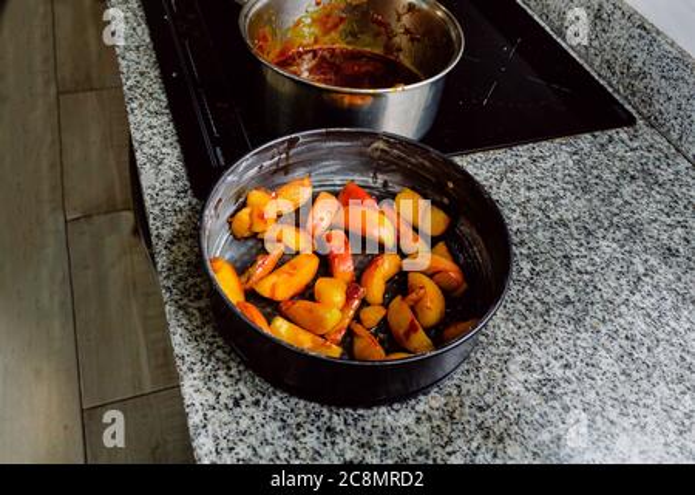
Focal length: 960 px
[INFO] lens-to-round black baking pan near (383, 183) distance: 84 cm
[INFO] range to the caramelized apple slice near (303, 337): 72 cm
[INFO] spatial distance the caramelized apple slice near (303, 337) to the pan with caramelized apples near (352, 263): 9 cm
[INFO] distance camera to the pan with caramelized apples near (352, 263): 79 cm
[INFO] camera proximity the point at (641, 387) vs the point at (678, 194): the point at (641, 387)
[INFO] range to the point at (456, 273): 78 cm
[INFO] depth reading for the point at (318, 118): 83 cm
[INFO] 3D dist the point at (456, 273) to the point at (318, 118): 18 cm
